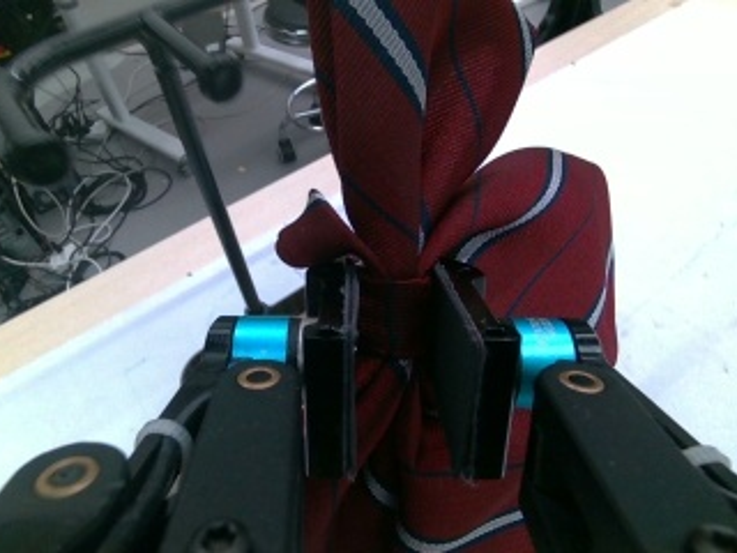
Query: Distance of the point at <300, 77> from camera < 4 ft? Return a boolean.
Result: false
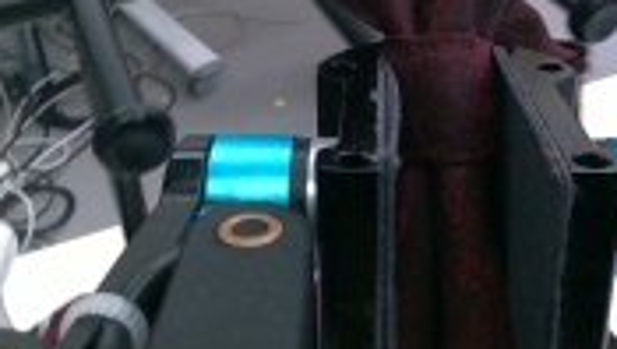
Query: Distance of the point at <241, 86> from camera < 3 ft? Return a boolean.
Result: false
